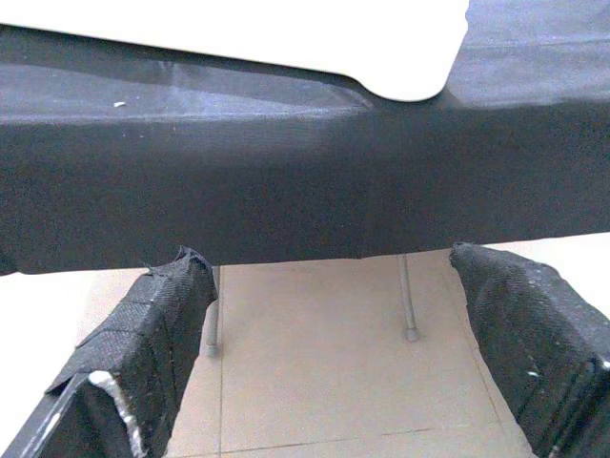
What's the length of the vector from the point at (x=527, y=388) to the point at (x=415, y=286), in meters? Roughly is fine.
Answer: 0.81 m
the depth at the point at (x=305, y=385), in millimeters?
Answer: 746 mm
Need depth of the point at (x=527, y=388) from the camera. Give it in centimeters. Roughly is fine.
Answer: 7 cm
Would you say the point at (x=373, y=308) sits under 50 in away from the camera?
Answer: yes
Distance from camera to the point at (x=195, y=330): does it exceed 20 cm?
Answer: no
